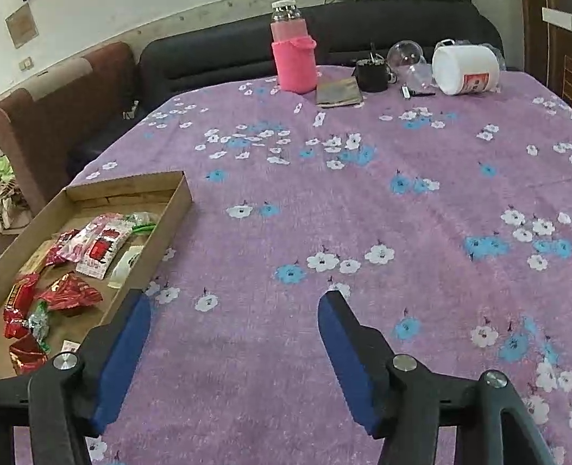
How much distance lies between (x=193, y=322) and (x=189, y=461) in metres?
0.113

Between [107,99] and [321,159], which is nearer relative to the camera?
[321,159]

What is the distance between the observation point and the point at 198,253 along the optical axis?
311 mm

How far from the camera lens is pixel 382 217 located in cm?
30.9

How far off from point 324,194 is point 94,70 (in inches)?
62.80

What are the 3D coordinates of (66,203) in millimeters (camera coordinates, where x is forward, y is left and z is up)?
(393, 305, 36)

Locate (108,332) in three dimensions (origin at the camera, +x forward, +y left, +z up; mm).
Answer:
(84, 50, -30)

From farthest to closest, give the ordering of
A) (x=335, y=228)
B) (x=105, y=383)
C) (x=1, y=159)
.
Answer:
(x=1, y=159), (x=335, y=228), (x=105, y=383)

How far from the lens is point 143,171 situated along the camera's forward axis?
0.456 m

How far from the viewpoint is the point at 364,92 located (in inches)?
22.16

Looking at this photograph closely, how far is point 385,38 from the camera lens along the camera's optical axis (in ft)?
4.142

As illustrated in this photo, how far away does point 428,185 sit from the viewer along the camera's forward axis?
1.088 feet

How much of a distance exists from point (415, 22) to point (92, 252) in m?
1.525

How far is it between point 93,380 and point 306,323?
18.4 centimetres

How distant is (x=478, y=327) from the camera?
20.4cm

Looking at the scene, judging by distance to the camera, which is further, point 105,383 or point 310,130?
point 310,130

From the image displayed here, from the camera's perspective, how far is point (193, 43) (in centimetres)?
142.2

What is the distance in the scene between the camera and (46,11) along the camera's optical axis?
4.721 feet

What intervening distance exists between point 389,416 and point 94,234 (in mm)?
347

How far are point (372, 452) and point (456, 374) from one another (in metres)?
0.073

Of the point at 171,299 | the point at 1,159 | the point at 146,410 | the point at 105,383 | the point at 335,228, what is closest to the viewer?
the point at 105,383

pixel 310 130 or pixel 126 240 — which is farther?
pixel 310 130

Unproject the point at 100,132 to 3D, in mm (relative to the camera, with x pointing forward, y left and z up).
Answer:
(1374, 883, 476)
